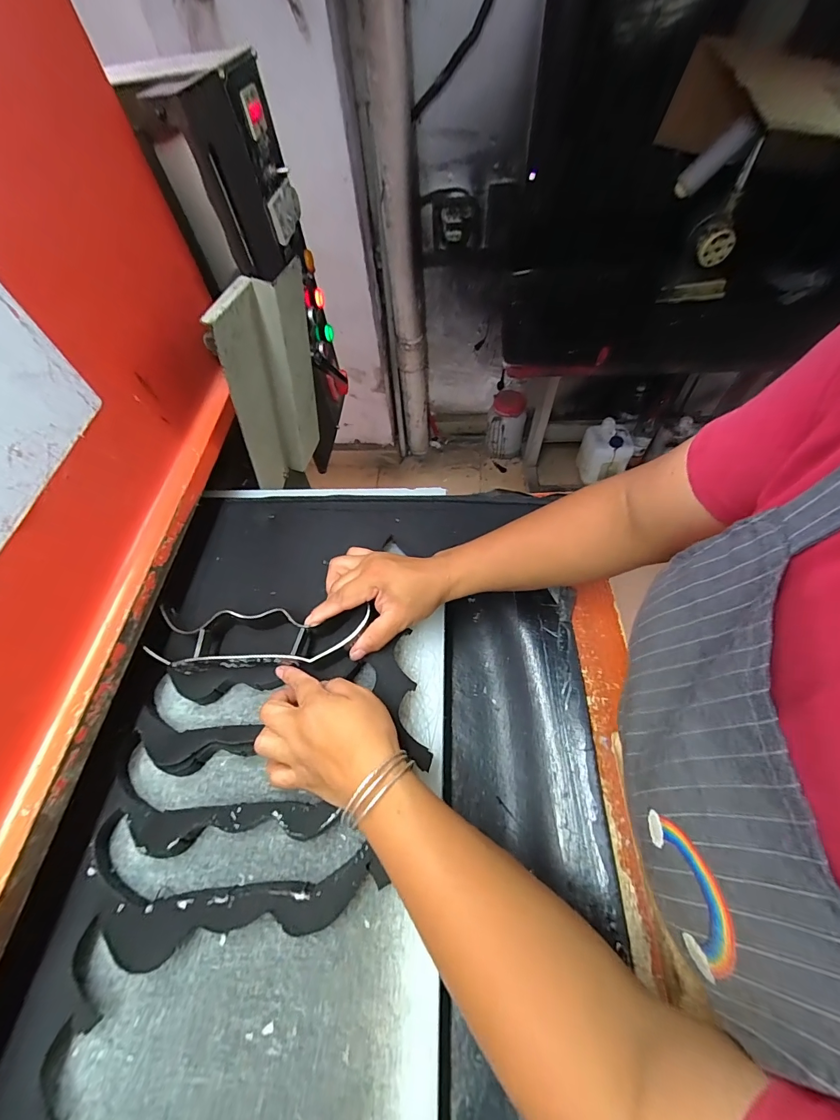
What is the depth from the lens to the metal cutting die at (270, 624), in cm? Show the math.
Opposite edges: (143, 647), (353, 643)
Physical span parallel to the image plane ≈ 20.6 cm
Span in pixels = √((353 − 143)² + (647 − 643)²) = 210 px
Focal length ≈ 400 px
Depth = focal length × physical span ÷ span in pixels = 400 × 20.6 ÷ 210 = 39.2 cm
